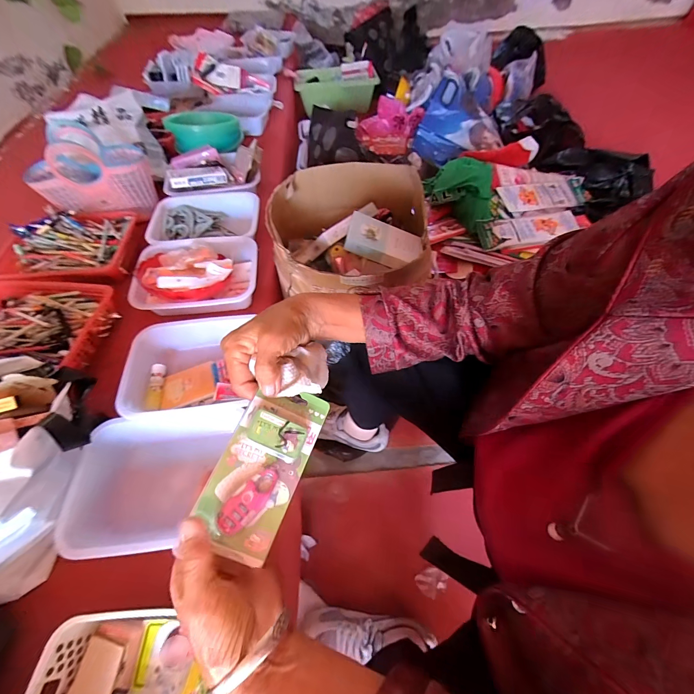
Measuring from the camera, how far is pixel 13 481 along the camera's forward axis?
0.402 meters

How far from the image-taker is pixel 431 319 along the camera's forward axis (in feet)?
1.080

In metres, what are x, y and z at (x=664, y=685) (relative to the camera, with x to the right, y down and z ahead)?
(0.125, 0.133, 0.118)

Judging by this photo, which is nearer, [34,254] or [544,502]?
[544,502]

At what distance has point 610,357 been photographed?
0.539ft

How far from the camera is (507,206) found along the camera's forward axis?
938 mm

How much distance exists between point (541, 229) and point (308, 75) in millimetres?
1574

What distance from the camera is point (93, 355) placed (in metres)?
0.678

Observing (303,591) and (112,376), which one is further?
(112,376)

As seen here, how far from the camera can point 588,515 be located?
19.5cm

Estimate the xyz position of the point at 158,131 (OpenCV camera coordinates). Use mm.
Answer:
(-713, -815, 1139)

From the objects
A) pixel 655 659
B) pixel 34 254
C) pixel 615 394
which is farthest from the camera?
pixel 34 254

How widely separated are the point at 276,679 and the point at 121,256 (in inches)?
36.86

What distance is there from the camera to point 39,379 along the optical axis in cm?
47.9

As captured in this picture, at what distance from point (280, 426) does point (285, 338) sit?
0.253ft

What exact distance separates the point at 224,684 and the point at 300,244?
888 millimetres

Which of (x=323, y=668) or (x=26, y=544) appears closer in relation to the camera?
(x=323, y=668)

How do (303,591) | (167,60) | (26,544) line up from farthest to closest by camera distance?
(167,60), (303,591), (26,544)

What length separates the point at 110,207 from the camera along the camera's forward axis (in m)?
0.876

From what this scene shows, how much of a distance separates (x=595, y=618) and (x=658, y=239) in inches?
7.77

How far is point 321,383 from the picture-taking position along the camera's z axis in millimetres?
337

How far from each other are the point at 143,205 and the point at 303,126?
0.893 metres

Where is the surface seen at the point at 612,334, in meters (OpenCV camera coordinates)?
(0.143, -0.006, 0.162)
